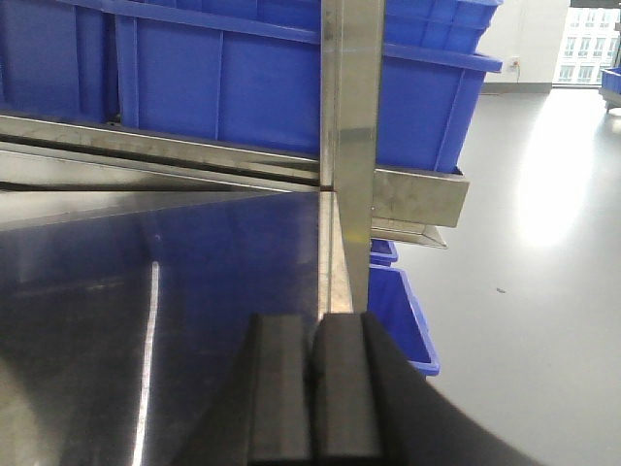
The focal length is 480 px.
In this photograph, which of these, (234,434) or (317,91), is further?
(317,91)

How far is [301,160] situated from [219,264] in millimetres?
205

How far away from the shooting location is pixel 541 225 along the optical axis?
7.868ft

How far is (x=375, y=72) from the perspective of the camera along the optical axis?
51.0 cm

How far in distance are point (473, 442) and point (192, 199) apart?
1.751ft

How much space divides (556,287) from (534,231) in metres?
0.51

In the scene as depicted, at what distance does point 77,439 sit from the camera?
251 mm

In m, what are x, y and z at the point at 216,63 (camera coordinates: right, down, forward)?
(-0.111, -0.182, 0.571)

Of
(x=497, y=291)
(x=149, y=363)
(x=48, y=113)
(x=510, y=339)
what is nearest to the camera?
(x=149, y=363)

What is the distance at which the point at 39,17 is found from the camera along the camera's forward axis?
1.923ft

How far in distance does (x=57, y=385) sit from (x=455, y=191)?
0.50 m

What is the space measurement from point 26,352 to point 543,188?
2.98 metres

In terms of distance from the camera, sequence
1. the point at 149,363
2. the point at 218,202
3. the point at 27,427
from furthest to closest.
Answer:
the point at 218,202, the point at 149,363, the point at 27,427

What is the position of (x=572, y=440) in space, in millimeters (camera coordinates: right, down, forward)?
(666, 568, 1233)

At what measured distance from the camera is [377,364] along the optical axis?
0.09 meters

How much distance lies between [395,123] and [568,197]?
2.49 metres

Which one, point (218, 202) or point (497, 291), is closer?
point (218, 202)

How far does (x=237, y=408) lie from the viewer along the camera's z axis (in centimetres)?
8.2

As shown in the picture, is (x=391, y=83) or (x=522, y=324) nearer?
(x=391, y=83)

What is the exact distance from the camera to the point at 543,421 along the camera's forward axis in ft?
4.23

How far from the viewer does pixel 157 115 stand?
592 mm

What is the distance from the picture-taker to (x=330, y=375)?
94 millimetres

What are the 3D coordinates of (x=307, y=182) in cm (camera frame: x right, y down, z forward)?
(-0.5, -4.4, 59.5)
